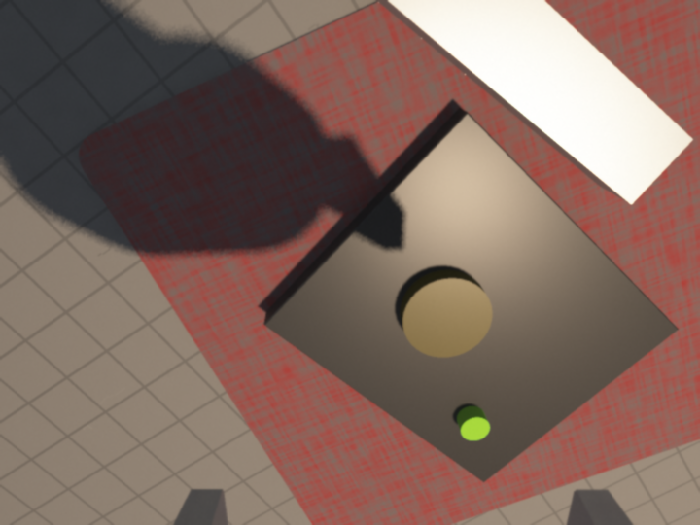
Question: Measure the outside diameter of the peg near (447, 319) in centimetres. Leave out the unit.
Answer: 3.4

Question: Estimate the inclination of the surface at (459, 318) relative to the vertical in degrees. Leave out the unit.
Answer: 90

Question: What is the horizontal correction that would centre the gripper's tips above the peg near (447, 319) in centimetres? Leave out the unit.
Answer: 3.3

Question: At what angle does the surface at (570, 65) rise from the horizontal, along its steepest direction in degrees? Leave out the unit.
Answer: 0

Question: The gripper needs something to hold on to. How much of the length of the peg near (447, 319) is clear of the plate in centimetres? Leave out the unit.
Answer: 0.8

